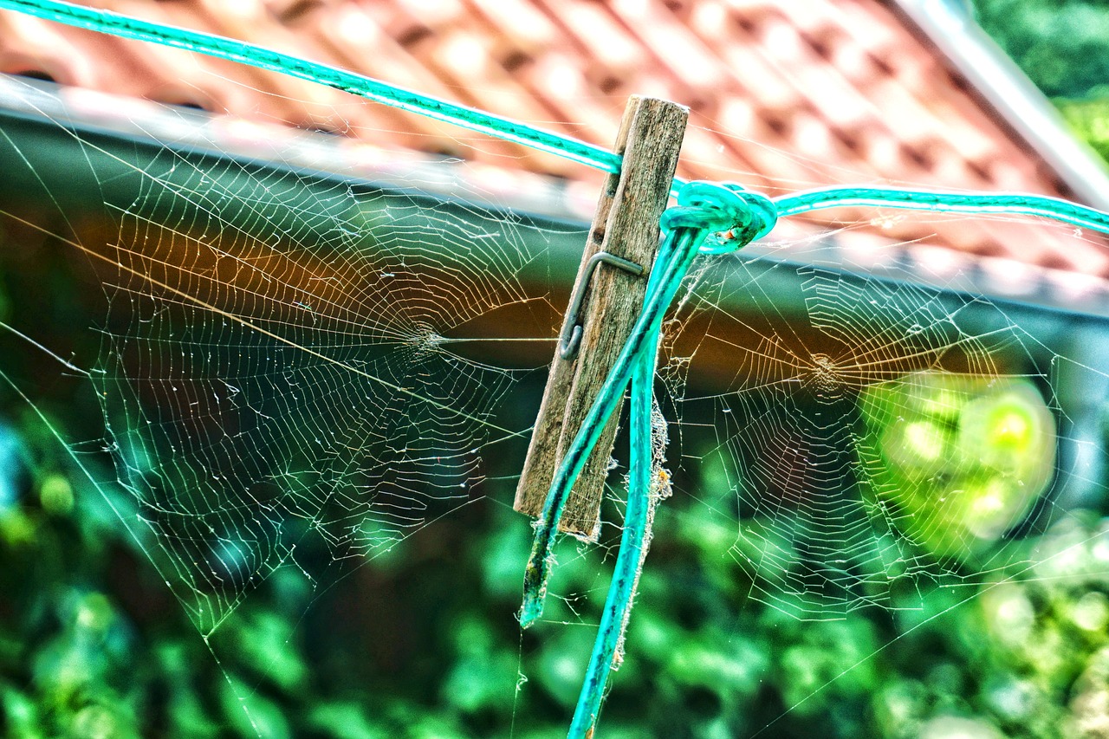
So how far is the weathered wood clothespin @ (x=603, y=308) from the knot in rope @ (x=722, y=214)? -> about 24 millimeters
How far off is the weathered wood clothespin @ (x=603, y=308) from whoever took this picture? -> about 140 millimeters
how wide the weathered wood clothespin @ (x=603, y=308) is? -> about 11 millimeters
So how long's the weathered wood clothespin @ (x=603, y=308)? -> about 73 millimeters
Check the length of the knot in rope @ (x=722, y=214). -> about 18 millimeters
